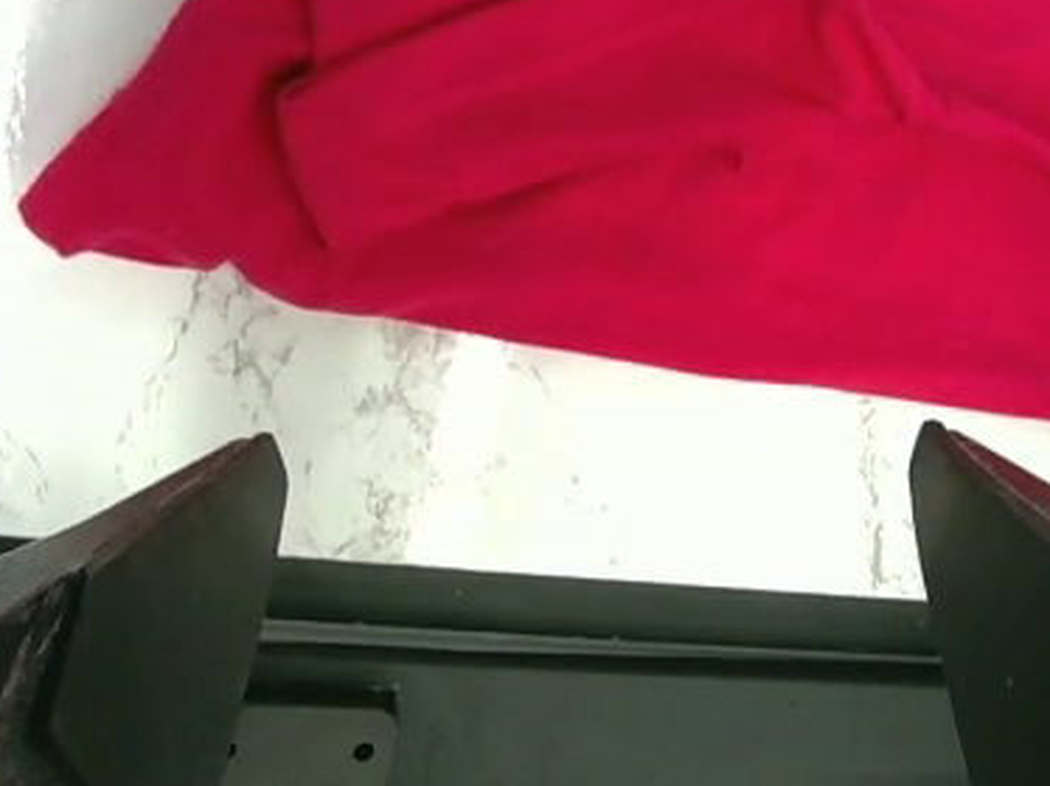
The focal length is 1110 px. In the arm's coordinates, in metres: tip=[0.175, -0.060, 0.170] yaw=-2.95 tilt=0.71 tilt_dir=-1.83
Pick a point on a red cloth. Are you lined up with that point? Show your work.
Red cloth: at (647, 21)
Where the gripper would land if lowered straight down: (391, 255)
Gap right in the picture ~ 0.073 m
Gap up in the picture ~ 0.059 m
Picture right, in the arm's axes = (cos(yaw), sin(yaw)) = (cos(-2.95), sin(-2.95)) = (-0.982, -0.190)
Picture up, in the arm's axes = (-sin(yaw), cos(yaw)) = (0.190, -0.982)
Move = gap right * picture right + gap up * picture up = 0.073 * (-0.982, -0.190) + 0.059 * (0.190, -0.982) = (-0.060, -0.072) m
Target = tip + move = (0.175, -0.060) + (-0.060, -0.072) = (0.115, -0.132) m
Distance to move = sqrt((-0.060)**2 + (-0.072)**2) = 0.094 m
Lined up (within 0.02 m)? 0.094 >= 0.02, so no
